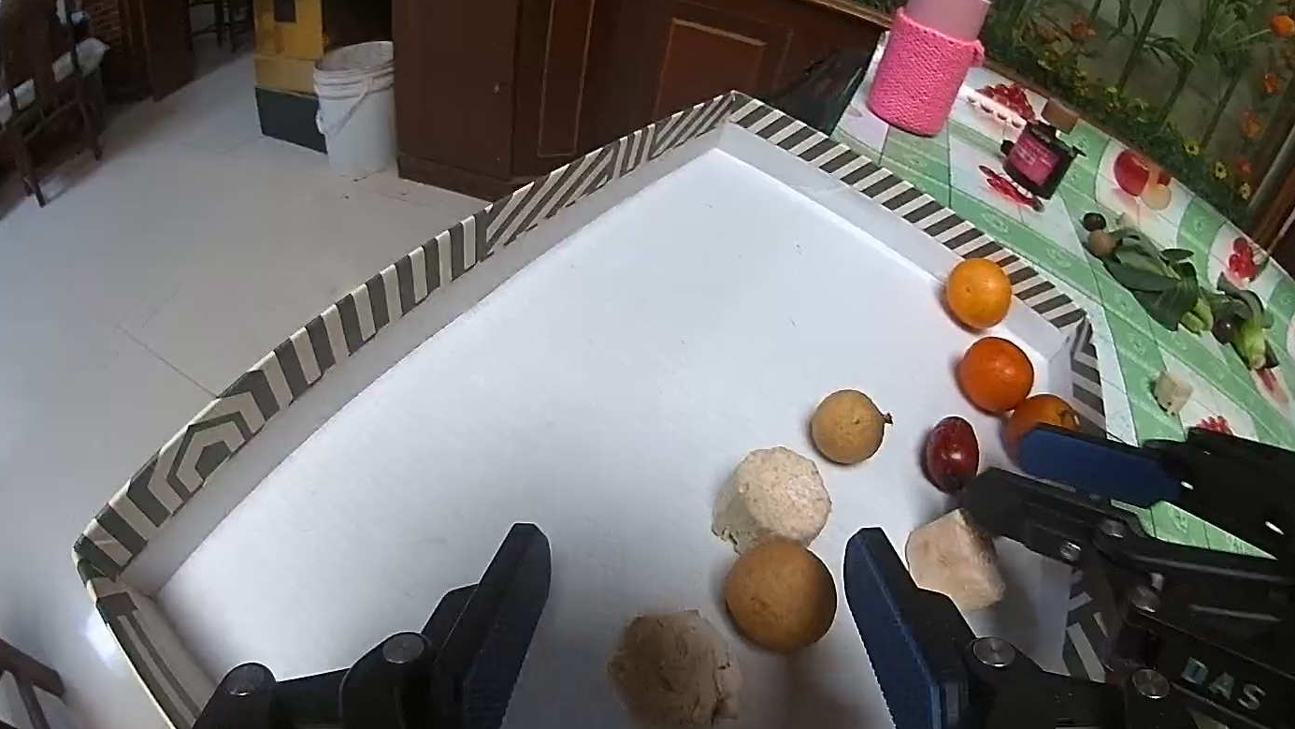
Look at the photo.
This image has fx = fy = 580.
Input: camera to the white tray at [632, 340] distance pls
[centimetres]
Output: 19.4 centimetres
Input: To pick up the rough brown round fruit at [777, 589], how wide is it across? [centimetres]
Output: 2.6 centimetres
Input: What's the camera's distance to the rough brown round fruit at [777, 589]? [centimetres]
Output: 12.9 centimetres
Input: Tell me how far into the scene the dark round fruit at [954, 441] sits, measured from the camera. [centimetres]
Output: 18.4 centimetres
